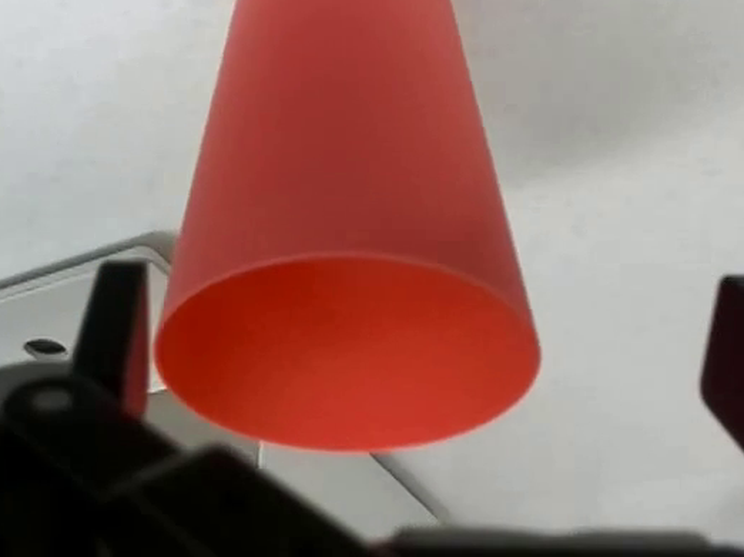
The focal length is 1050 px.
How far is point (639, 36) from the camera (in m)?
0.352
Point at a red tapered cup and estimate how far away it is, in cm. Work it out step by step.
Pixel: (349, 331)
Opposite edges: (187, 207), (483, 134)
Size in pixels = sqrt((483 - 187)^2 + (207 - 134)^2) = 305 px
Physical size: about 7.2 cm
Depth = focal length * physical size / size in pixels = 1050 * 7.2 / 305 = 24.8 cm
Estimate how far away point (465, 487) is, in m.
0.640
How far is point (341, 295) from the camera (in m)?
0.278
